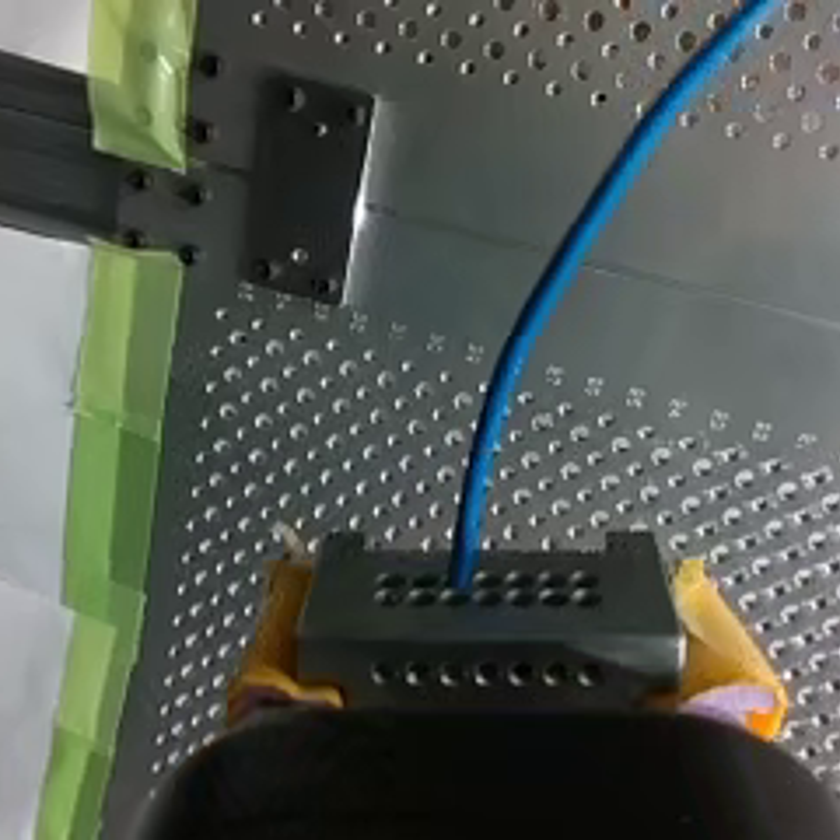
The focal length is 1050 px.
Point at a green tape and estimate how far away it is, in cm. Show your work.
Pixel: (152, 57)
Opposite edges: (90, 79), (188, 86)
Span in pixels = sqrt((188 - 90)^2 + (86 - 79)^2) = 98 px
Physical span ≈ 4.7 cm
Depth = focal length * physical span / span in pixels = 1050 * 4.7 / 98 = 50.4 cm
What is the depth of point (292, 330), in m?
0.527
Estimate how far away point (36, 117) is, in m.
0.533
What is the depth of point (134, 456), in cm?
56.9
